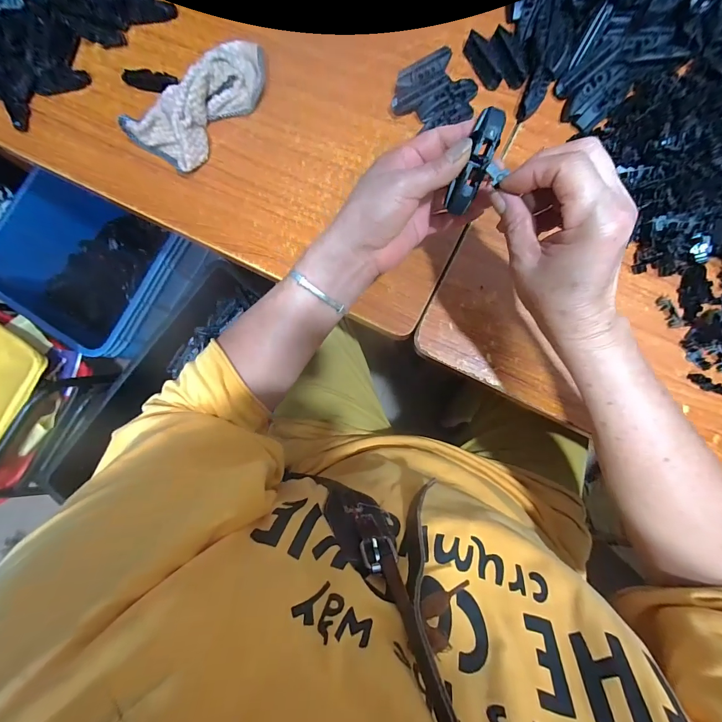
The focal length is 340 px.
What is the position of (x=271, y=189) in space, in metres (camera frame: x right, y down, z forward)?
(-0.110, -0.211, 0.417)

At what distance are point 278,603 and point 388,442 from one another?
0.257 m

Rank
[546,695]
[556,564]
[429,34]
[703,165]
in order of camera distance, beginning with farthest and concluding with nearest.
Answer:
[429,34], [703,165], [556,564], [546,695]

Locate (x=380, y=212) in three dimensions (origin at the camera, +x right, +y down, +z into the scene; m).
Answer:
(0.014, -0.113, 0.258)

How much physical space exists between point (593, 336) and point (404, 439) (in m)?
0.252

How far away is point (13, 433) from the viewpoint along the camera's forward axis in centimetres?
64.4

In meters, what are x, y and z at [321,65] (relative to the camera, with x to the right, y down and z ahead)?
(-0.051, -0.377, 0.433)

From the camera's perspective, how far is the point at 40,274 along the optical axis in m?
0.879

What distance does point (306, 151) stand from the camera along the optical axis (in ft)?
1.377

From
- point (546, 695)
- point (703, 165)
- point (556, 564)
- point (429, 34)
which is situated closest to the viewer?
point (546, 695)

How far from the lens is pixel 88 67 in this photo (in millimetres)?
469

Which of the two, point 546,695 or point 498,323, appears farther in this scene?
point 498,323

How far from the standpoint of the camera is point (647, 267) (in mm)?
358

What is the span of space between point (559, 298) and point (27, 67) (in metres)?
0.713

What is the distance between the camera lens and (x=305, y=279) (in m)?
0.280

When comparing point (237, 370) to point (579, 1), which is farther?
point (579, 1)

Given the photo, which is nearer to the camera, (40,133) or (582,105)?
(582,105)

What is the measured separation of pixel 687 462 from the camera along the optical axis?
0.750 ft

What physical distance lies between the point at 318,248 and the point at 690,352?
38.6cm

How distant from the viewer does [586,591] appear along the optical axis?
22.8cm

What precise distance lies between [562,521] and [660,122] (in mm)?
438

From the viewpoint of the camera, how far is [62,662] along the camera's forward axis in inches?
4.41

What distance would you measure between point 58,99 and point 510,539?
747 millimetres
